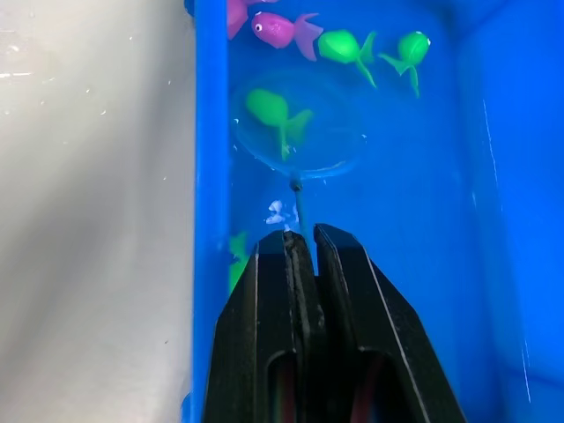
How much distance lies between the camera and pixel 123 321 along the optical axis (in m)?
0.149

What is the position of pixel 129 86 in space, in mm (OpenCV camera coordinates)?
(-75, -60, 168)

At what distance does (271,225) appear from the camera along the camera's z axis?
0.159 meters

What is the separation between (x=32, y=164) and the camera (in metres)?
0.149

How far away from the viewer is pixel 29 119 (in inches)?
5.94

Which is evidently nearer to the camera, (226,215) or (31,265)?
(226,215)

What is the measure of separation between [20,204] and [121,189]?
0.040 meters

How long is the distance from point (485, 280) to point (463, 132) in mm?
86

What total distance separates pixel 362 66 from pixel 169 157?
11.5 centimetres

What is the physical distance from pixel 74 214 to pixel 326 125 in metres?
0.125

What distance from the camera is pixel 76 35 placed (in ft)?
0.542

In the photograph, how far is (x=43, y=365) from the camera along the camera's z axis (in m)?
0.139

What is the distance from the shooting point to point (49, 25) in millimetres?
163

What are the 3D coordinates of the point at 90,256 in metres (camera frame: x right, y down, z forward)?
(-0.084, 0.021, 0.150)

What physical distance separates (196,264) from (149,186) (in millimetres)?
84

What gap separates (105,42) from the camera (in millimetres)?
168

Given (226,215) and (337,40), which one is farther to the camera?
(337,40)

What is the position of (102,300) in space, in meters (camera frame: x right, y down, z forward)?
(-0.078, 0.040, 0.149)

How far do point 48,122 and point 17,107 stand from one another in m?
0.014

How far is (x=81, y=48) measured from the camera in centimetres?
16.4

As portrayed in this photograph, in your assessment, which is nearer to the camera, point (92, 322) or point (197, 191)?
point (197, 191)
